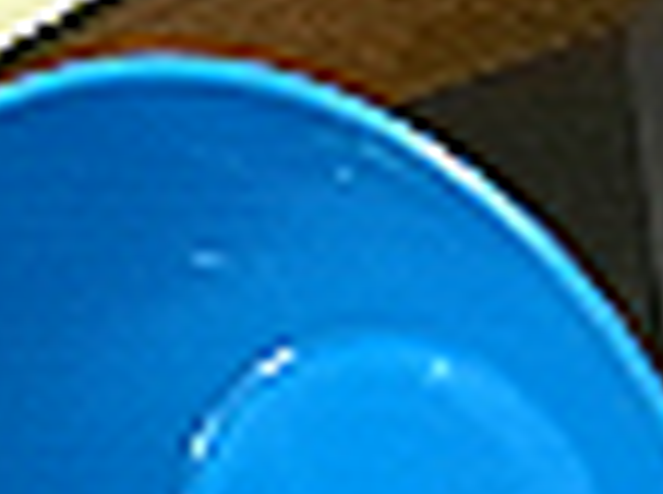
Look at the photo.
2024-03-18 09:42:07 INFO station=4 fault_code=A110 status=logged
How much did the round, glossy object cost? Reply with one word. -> Unknown
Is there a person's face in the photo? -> No, there isn't one.
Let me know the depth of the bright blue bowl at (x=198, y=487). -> Approximately 217 millimeters.
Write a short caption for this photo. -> Close-up inside a blue bowl
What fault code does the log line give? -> A110
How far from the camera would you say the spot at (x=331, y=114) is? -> Approximately 154 millimeters.
